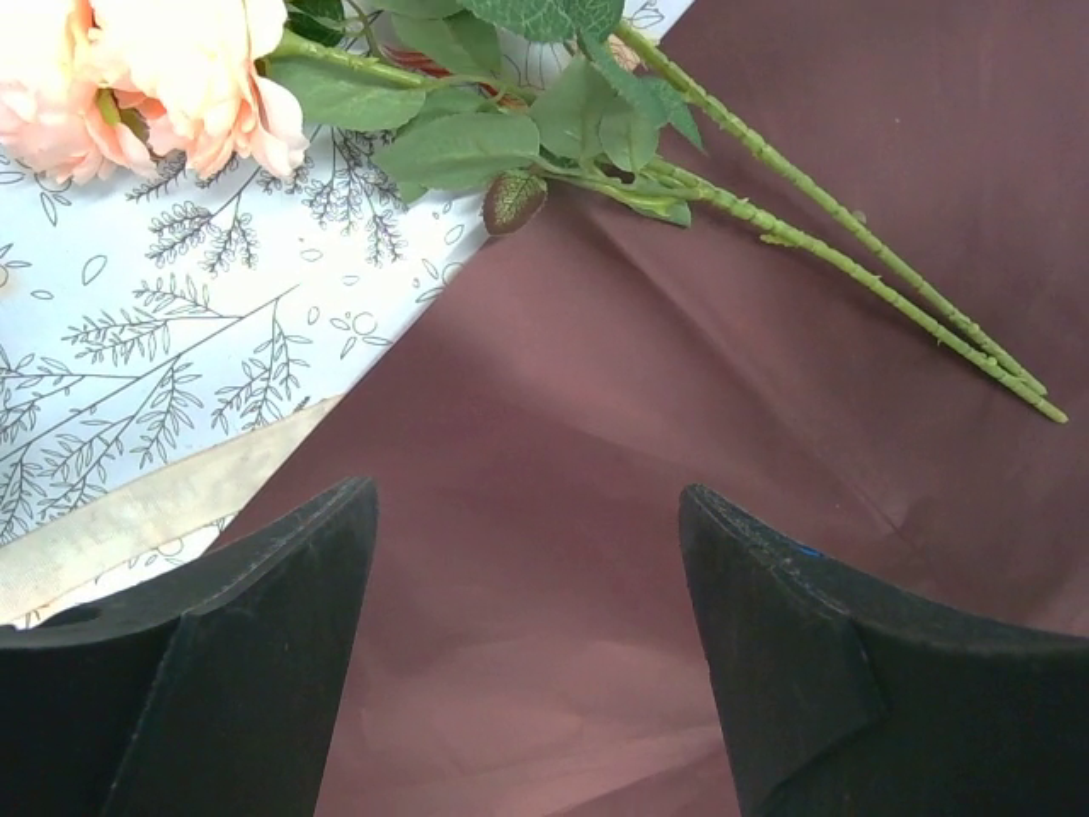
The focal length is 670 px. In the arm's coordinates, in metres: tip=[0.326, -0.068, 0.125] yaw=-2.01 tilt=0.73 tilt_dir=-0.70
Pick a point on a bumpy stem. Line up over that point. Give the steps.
Bumpy stem: at (655, 60)
Going straight down, the gripper lands at: (465, 413)
Gap right in the image ~ 0.060 m
Gap up in the image ~ 0.119 m
Image right, in the arm's axes = (cos(yaw), sin(yaw)) = (cos(-2.01), sin(-2.01)) = (-0.425, -0.905)
Image up, in the arm's axes = (-sin(yaw), cos(yaw)) = (0.905, -0.425)
Move = gap right * image right + gap up * image up = 0.060 * (-0.425, -0.905) + 0.119 * (0.905, -0.425) = (0.082, -0.105) m
Goal = tip + move = (0.326, -0.068) + (0.082, -0.105) = (0.408, -0.173) m
Length of the move = sqrt(0.082**2 + (-0.105)**2) = 0.133 m
Lined up to begin with (within 0.02 m)? 0.133 >= 0.02, so no
